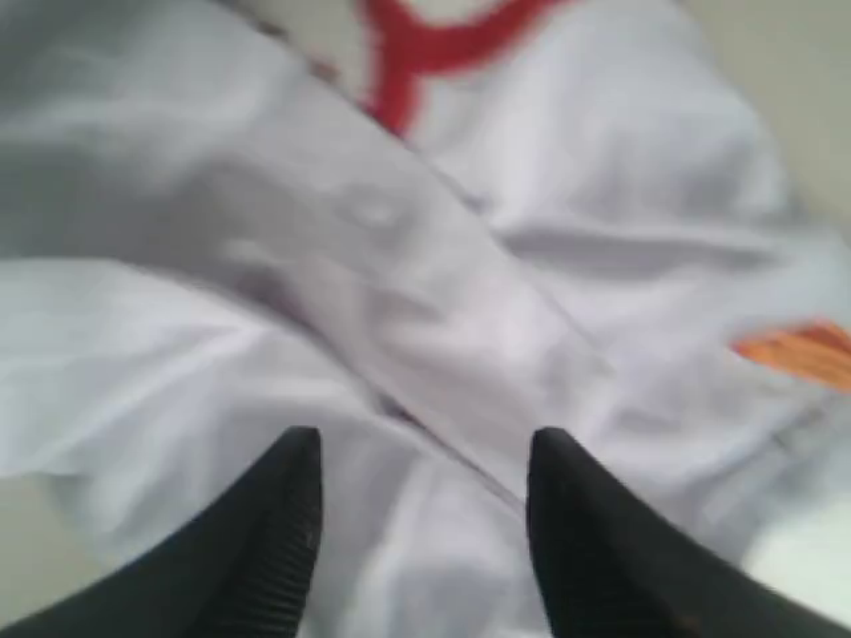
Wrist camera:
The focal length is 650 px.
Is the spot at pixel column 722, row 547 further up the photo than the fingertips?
nope

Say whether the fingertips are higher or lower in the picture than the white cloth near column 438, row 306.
lower

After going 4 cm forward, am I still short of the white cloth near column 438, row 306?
yep

